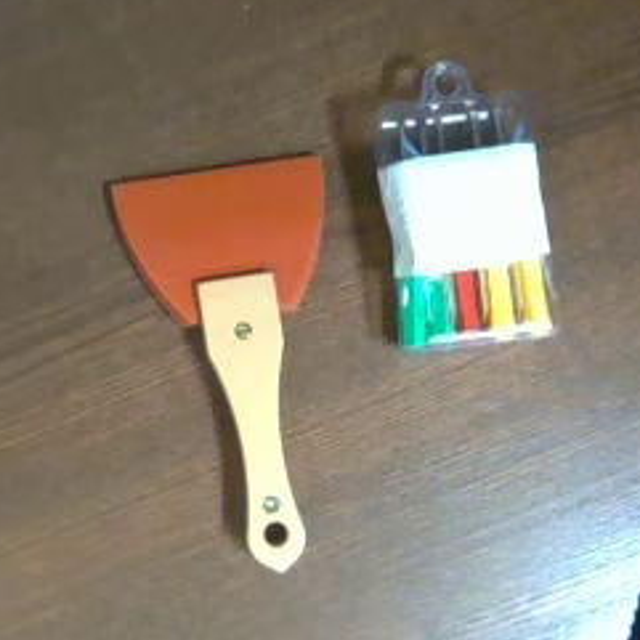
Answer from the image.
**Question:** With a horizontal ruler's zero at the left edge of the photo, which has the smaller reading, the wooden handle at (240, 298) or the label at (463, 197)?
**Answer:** the wooden handle

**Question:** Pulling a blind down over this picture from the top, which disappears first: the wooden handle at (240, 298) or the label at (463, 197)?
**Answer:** the label

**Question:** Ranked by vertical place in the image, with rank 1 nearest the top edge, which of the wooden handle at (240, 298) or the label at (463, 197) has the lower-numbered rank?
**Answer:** the label

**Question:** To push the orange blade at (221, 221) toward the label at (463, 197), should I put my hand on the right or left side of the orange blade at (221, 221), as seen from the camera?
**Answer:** left

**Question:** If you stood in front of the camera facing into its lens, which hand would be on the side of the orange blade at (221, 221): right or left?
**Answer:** right

